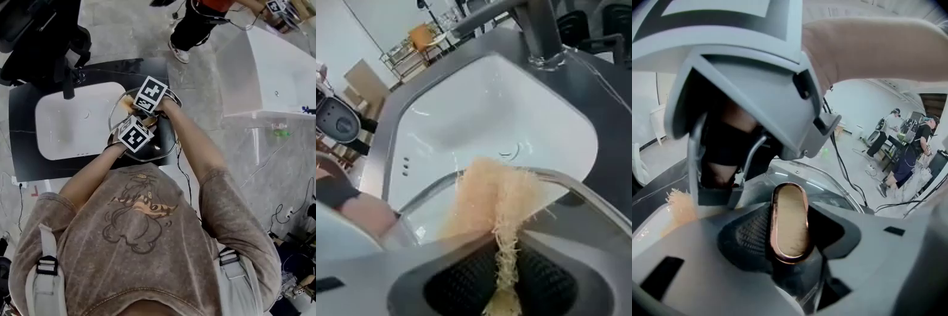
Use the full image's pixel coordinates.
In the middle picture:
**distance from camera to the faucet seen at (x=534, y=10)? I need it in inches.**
8in

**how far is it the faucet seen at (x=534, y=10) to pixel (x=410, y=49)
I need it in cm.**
407cm

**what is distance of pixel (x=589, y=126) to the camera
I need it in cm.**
16cm

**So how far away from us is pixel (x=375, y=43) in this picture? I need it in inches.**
127in

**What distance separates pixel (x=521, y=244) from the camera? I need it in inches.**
4in

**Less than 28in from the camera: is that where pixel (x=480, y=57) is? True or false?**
True

